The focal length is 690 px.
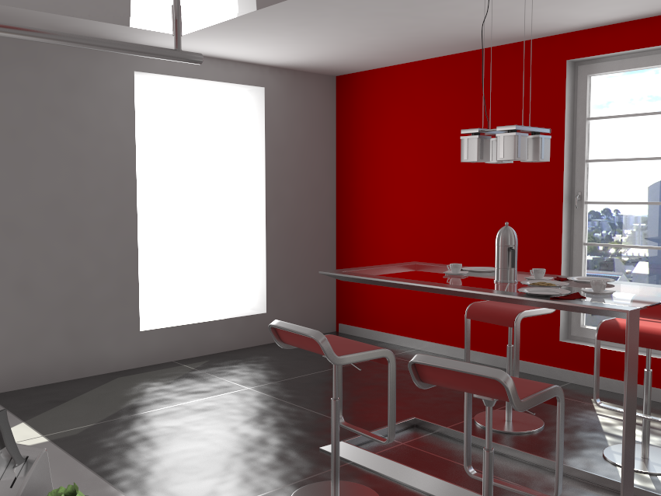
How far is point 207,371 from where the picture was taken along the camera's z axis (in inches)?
218

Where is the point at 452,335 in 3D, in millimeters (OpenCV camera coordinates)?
(1064, 763, 6036)

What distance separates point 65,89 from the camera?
5.11 m

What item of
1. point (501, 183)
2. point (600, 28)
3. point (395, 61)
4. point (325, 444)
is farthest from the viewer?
point (395, 61)

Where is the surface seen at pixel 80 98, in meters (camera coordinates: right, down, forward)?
(-1.90, -1.13, 5.19)

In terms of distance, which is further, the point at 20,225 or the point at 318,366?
the point at 318,366

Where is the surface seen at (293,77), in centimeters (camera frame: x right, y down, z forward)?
(-36, -163, 657)

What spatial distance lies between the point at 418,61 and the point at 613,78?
5.77ft

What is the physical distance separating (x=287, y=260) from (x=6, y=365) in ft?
8.80

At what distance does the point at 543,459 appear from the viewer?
3.61m

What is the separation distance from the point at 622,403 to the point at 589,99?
7.19 feet

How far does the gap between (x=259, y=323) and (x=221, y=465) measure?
287cm

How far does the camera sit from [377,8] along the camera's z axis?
4409 mm

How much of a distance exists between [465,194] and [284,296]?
6.57 ft

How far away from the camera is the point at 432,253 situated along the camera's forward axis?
6149 millimetres

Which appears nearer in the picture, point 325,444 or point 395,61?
point 325,444

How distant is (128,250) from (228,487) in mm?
2712

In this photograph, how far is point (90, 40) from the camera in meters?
0.71

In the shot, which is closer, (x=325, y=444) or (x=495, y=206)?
(x=325, y=444)

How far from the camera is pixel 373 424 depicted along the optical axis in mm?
4277

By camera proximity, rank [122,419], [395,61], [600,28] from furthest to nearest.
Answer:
1. [395,61]
2. [600,28]
3. [122,419]

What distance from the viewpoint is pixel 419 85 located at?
6.16 meters

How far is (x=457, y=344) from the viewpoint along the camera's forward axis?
236 inches
